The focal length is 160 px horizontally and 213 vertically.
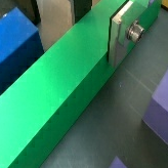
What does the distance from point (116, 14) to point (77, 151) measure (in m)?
0.089

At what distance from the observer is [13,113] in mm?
122

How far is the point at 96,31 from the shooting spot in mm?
155

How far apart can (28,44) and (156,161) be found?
13.1 cm

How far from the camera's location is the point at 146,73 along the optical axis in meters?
0.162

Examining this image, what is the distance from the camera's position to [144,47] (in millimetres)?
177

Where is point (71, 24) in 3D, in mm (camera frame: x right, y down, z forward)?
(-16, -55, 197)

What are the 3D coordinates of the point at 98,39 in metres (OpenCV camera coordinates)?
(0.014, -0.032, 0.150)

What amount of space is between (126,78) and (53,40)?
0.295ft

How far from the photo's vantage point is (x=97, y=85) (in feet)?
0.513

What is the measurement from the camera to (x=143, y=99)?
15.1 cm

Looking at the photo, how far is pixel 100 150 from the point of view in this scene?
0.134 meters

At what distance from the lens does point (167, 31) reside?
0.185 meters

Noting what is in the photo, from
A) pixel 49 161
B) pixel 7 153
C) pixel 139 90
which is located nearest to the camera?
pixel 7 153

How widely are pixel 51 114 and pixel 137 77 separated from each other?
0.299 feet

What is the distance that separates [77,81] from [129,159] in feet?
0.208

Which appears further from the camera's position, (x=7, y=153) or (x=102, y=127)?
(x=102, y=127)

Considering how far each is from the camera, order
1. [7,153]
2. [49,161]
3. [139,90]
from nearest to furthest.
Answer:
[7,153] → [49,161] → [139,90]

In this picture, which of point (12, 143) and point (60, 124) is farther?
point (60, 124)

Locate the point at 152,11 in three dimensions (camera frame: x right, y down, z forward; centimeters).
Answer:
(7.9, -6.3, 17.9)

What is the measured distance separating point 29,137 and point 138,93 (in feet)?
0.333

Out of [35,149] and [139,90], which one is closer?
[35,149]

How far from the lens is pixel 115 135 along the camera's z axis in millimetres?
138
